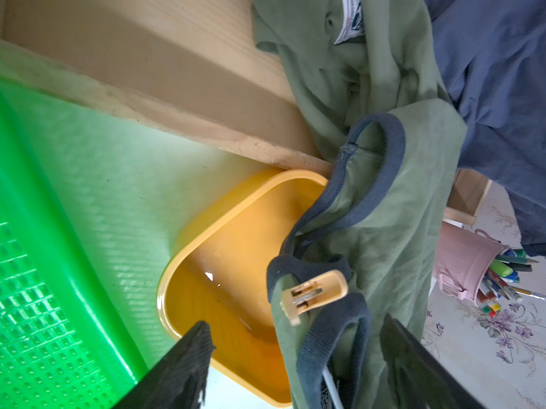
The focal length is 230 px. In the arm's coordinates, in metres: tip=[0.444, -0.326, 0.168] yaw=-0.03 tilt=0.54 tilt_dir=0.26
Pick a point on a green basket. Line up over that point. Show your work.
Green basket: at (56, 354)
Where the gripper would land: (218, 212)
Error right in the picture ≈ -0.136 m
Error up in the picture ≈ -0.091 m
Picture right, in the arm's axes = (cos(yaw), sin(yaw)) = (cos(-0.03), sin(-0.03)) = (1.000, -0.030)
Picture up, in the arm's axes = (-sin(yaw), cos(yaw)) = (0.030, 1.000)
Move = error right * picture right + error up * picture up = -0.136 * (1.000, -0.030) + (-0.091) * (0.030, 1.000) = (-0.139, -0.087) m
Goal = tip + move = (0.444, -0.326) + (-0.139, -0.087) = (0.305, -0.413) m
Length of the move = sqrt((-0.139)^2 + (-0.087)^2) = 0.164 m
Lined up already (within 0.02 m)? 0.164 >= 0.02, so no
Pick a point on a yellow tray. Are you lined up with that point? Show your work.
Yellow tray: at (211, 287)
Where the gripper would land: (218, 212)
Error right in the picture ≈ -0.014 m
Error up in the picture ≈ -0.075 m
Picture right, in the arm's axes = (cos(yaw), sin(yaw)) = (cos(-0.03), sin(-0.03)) = (1.000, -0.030)
Picture up, in the arm's axes = (-sin(yaw), cos(yaw)) = (0.030, 1.000)
Move = error right * picture right + error up * picture up = -0.014 * (1.000, -0.030) + (-0.075) * (0.030, 1.000) = (-0.016, -0.075) m
Goal = tip + move = (0.444, -0.326) + (-0.016, -0.075) = (0.428, -0.401) m
Length of the move = sqrt((-0.016)^2 + (-0.075)^2) = 0.077 m
Lined up (within 0.02 m)? 0.077 >= 0.02, so no
